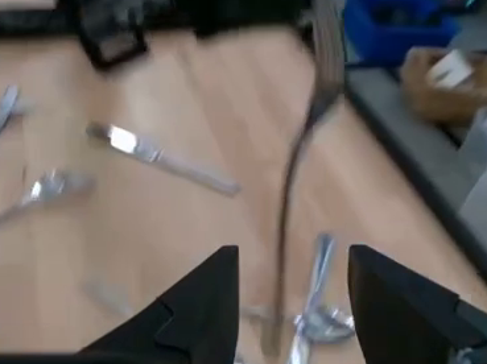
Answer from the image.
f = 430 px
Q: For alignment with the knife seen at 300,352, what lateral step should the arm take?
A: 0.030 meters to the right
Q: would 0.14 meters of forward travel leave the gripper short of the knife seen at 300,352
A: Yes
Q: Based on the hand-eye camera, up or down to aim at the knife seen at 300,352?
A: Down
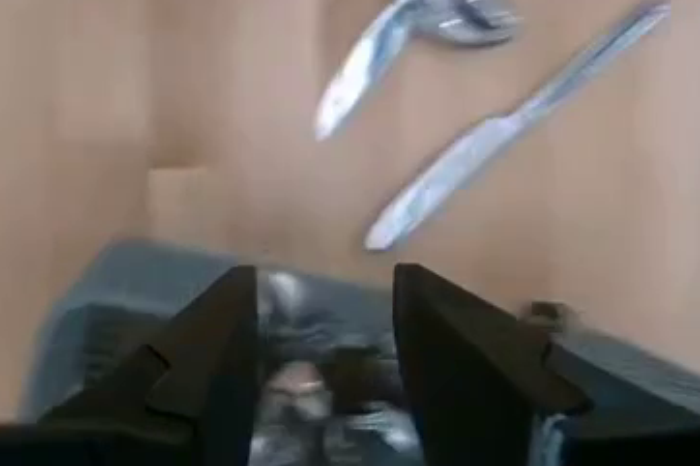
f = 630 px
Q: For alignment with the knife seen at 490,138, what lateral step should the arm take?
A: 0.117 meters to the right
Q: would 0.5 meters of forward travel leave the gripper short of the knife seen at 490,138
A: No
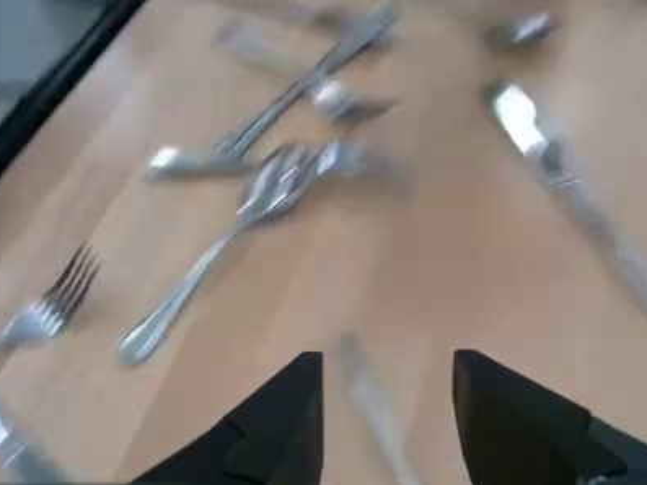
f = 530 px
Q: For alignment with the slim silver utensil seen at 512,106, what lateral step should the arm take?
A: 0.123 meters to the right
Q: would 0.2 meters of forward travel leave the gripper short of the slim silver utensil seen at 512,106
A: Yes
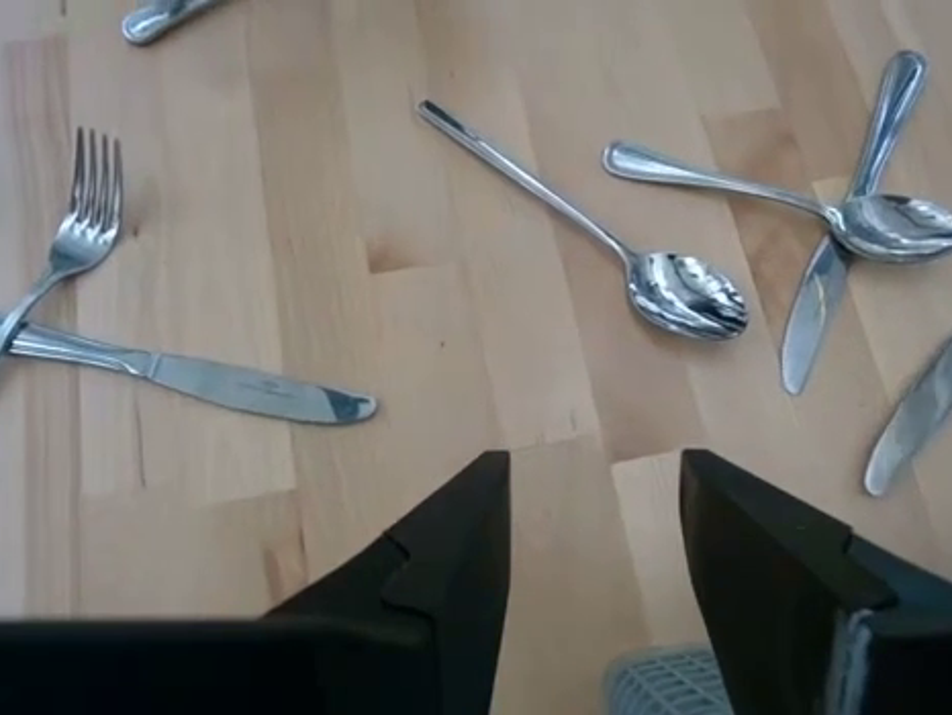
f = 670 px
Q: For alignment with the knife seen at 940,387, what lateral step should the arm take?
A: 0.183 meters to the right
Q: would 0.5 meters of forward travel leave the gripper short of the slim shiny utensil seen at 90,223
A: No
